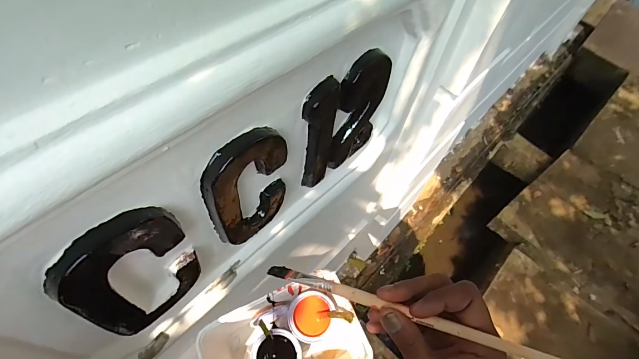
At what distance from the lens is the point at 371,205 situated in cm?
109.0

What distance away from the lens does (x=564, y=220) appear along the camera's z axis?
160.2 cm

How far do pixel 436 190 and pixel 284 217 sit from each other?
4.362 ft

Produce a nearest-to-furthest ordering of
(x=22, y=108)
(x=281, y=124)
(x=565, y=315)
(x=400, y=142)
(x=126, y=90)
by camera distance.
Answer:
(x=22, y=108)
(x=126, y=90)
(x=281, y=124)
(x=400, y=142)
(x=565, y=315)

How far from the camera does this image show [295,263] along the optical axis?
1.05 metres

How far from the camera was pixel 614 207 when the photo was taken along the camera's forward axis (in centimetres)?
165.6

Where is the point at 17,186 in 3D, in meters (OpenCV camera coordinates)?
(-0.166, 0.004, 0.185)

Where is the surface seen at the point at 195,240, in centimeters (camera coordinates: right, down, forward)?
(-15.0, 7.4, 40.9)

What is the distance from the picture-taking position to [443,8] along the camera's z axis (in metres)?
0.46

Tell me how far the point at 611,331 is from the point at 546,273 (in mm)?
281

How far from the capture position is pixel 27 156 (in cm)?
18.5

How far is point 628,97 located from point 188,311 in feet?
8.90

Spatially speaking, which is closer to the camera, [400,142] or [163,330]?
[163,330]

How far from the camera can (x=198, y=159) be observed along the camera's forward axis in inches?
12.75

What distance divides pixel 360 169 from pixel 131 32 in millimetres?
497

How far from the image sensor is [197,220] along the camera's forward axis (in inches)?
15.03

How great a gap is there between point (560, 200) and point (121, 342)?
1883mm

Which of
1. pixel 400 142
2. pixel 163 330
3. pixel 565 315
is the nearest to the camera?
pixel 163 330

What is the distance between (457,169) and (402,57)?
1.40 metres

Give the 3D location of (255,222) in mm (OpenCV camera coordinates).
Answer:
(-89, 60, 467)

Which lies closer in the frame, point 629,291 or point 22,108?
point 22,108

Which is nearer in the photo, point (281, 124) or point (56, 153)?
point (56, 153)

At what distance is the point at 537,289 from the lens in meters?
1.39
